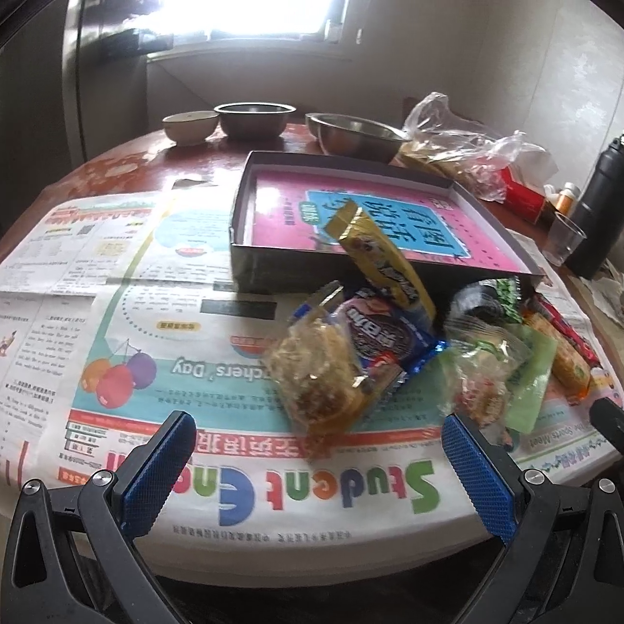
further back: the blue cookie packet or the small ceramic bowl: the small ceramic bowl
the yellow bar grip opening: 0.029 metres
far object the shallow dark box vs the yellow bar: the shallow dark box
real distance the yellow bar at (377, 255) to the small ceramic bowl at (189, 125): 0.474 metres
